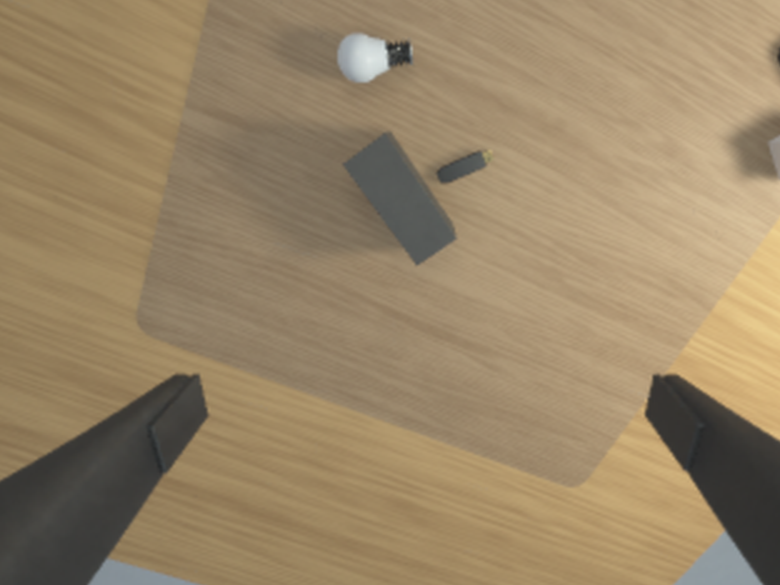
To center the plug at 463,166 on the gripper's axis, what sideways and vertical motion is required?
Right 26mm, then up 27mm.
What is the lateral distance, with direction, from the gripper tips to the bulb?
Left 36mm.
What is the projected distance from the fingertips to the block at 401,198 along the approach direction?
Roughly 218mm.
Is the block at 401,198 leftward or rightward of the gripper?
Left.
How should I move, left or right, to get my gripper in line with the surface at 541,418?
Right.
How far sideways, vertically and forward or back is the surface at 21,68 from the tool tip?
Left 281mm, then up 92mm, then forward 267mm.
